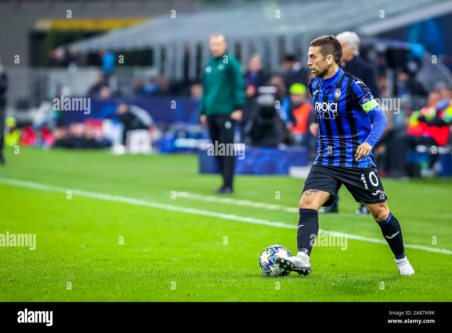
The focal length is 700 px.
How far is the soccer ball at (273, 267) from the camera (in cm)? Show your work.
Opposite edges: (259, 255), (292, 255)
Actual size ≈ 25.5 cm
Apparent size = 292 − 259 = 33 px
Depth = focal length × actual size ÷ apparent size = 700 × 25.5 ÷ 33 = 540.9 cm
